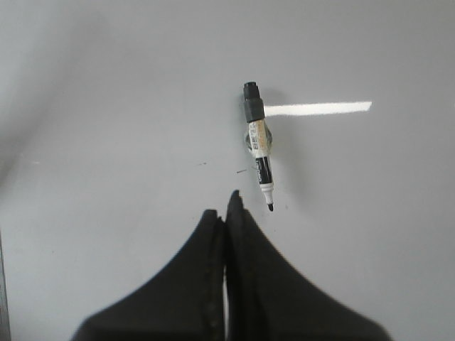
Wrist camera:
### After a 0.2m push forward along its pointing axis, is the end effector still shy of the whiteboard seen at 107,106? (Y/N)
Y

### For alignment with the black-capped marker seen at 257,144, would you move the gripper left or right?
For the black-capped marker seen at 257,144, it's right.

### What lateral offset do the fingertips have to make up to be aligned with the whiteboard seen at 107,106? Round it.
0.13m left.

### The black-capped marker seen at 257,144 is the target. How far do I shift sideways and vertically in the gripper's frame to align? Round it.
Move the gripper 0.03m right and 0.04m down.

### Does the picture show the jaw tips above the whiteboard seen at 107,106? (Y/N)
N.

